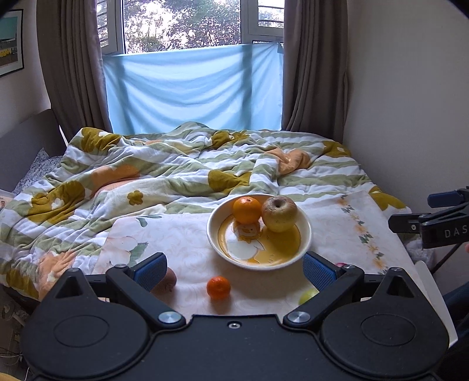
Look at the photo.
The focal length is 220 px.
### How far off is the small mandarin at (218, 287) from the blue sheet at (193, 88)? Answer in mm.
1446 millimeters.

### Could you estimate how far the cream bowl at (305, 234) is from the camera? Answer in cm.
39.7 centimeters.

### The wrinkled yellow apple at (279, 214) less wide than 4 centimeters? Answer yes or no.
No.

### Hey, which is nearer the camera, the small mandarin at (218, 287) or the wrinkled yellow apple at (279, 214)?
The small mandarin.

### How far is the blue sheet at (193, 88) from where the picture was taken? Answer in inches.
54.0 inches.

